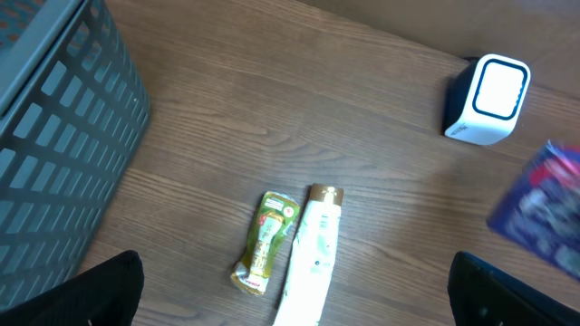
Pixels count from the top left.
The arm's lateral step to align the jaws with the packet is 271 millimeters right.
The approach-axis offset between the TCP and the packet is 189 millimeters.
